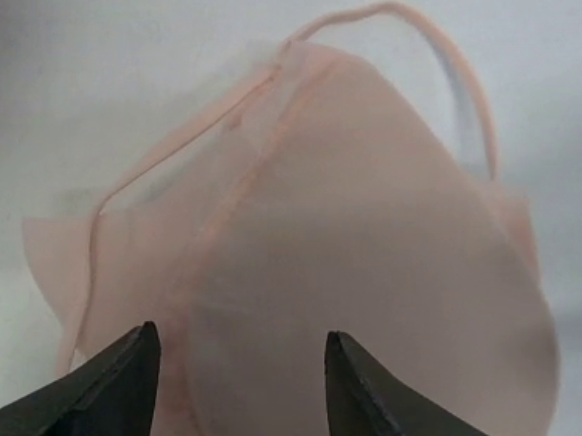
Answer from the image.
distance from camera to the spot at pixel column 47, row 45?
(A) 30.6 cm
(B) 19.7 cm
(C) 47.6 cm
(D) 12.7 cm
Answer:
B
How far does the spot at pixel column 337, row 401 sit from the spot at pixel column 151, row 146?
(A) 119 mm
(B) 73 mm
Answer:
A
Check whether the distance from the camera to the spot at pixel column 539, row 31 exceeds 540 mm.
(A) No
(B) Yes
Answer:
A
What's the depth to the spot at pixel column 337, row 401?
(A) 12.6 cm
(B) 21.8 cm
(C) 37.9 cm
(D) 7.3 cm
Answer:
A
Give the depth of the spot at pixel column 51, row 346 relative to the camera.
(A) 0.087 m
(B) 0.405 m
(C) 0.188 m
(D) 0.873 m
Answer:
C
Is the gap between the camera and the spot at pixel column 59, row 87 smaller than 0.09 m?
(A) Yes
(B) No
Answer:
B
